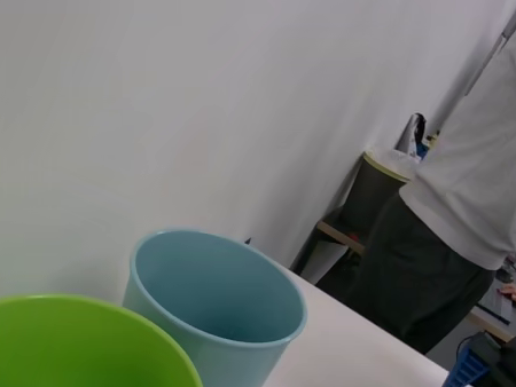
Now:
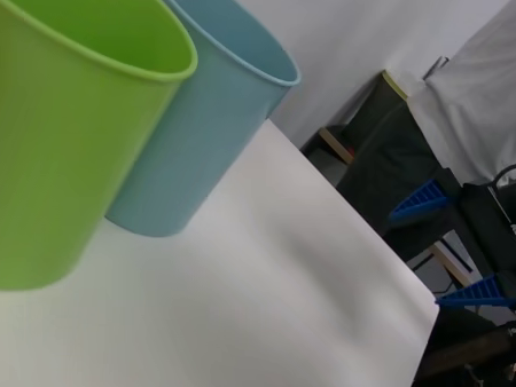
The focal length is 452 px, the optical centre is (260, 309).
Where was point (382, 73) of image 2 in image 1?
[363, 156]
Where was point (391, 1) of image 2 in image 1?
[357, 106]
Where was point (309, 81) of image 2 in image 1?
[298, 199]
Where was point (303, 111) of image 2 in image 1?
[298, 222]
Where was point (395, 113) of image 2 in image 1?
[391, 209]
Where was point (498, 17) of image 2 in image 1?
[468, 103]
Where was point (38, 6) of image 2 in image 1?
[32, 360]
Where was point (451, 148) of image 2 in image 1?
[458, 231]
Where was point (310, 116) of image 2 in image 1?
[305, 221]
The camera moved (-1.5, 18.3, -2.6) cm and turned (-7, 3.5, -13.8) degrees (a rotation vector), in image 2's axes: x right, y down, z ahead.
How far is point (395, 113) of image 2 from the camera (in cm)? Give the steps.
Same point in image 1: (391, 209)
Lens distortion: small
Without the rotation = (391, 209) rotated by (7, -3.5, 13.8) degrees = (392, 184)
Disparity in y = 184 - 113 = 71 px
Pixels from centre = 184 - 309 = -125 px
Depth = (focal length * move down - pixels from centre * move ahead) / disparity = (452 * 18.3 - (-125) * (-2.6)) / 71 = (8271.6 - 325) / 71 = 7946.6 / 71 = 111.9 cm
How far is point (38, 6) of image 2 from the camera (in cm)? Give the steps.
Same point in image 1: (32, 360)
Lens distortion: small
Without the rotation = (32, 360) rotated by (7, -3.5, 13.8) degrees = (-3, 245)
Disparity in y = 245 - 6 = 239 px
Pixels from centre = 245 - 309 = -64 px
Depth = (focal length * move down - pixels from centre * move ahead) / disparity = (452 * 18.3 - (-64) * (-2.6)) / 239 = (8271.6 - 166.4) / 239 = 8105.2 / 239 = 33.9 cm
